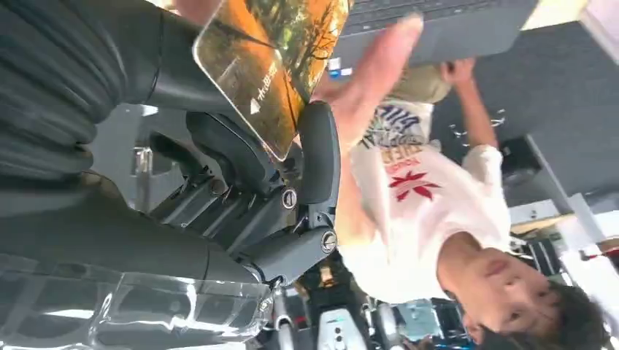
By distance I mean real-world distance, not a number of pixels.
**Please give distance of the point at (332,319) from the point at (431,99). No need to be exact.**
About 1.37 meters, straight-line.

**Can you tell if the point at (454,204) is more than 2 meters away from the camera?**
No.

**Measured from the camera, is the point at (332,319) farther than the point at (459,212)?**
Yes.

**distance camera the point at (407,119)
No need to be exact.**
Close to 0.86 meters.

